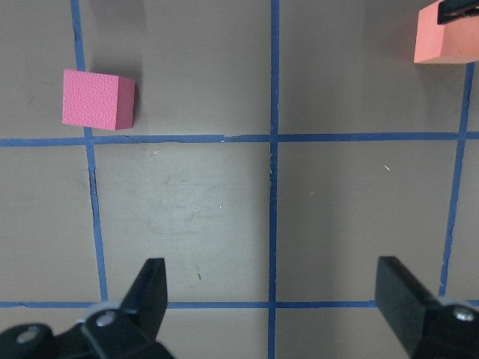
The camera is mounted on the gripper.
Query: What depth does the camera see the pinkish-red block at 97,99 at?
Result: The pinkish-red block at 97,99 has a depth from the camera of 15.1 inches.
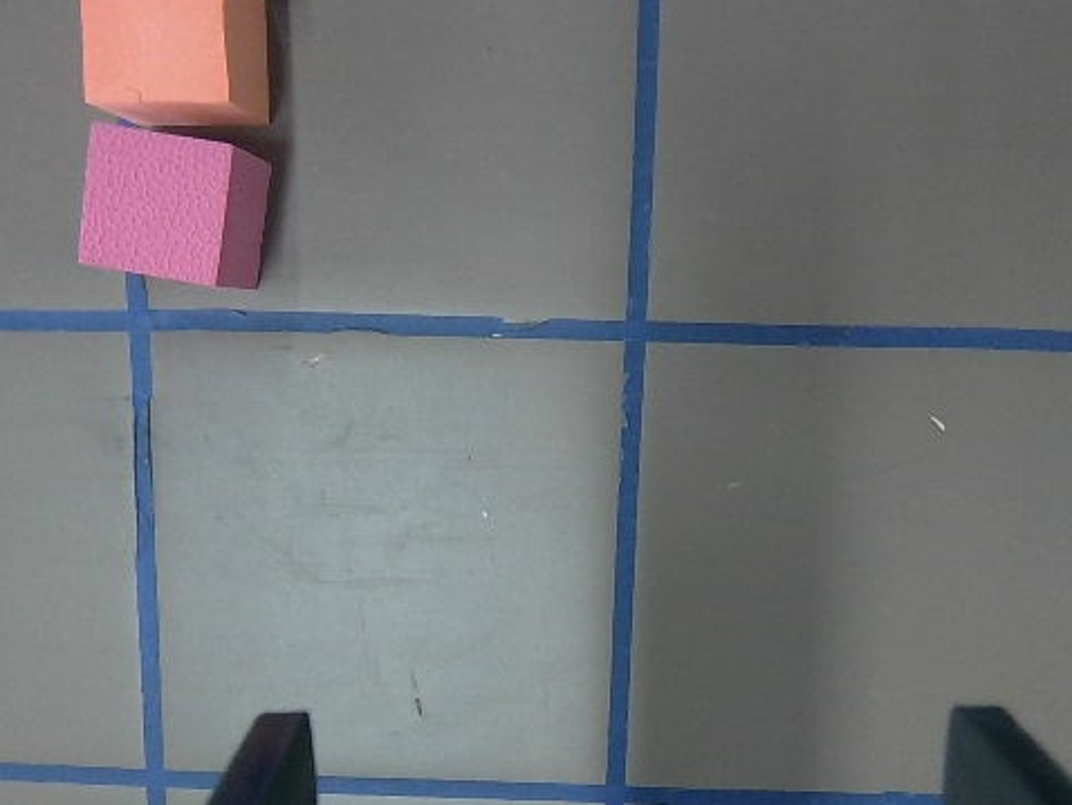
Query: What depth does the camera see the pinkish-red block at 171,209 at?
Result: The pinkish-red block at 171,209 has a depth from the camera of 17.2 inches.
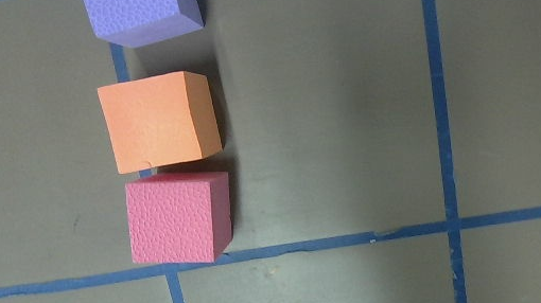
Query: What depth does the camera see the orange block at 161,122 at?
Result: The orange block at 161,122 has a depth from the camera of 13.2 inches.
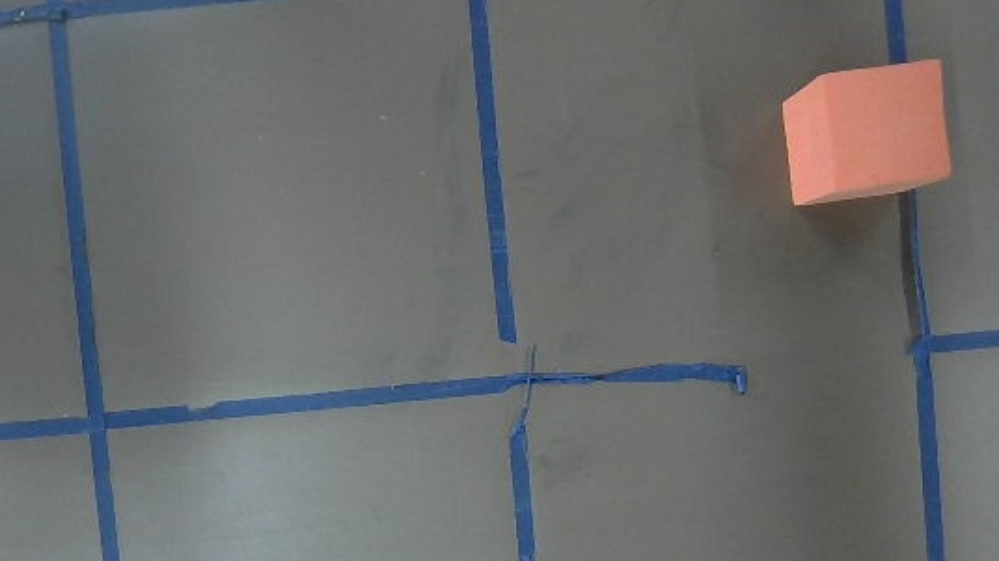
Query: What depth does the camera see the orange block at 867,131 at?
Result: The orange block at 867,131 has a depth from the camera of 17.2 inches.
